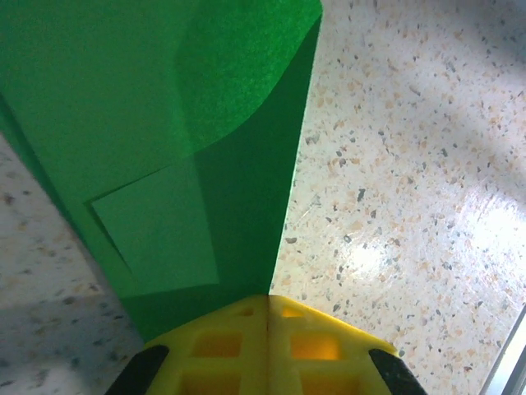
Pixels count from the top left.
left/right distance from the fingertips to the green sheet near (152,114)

left by 0.03 m

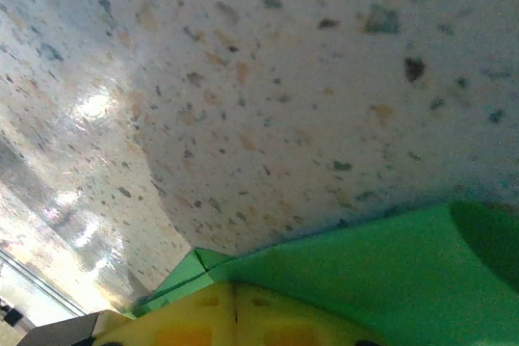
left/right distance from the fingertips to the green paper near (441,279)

right by 0.03 m

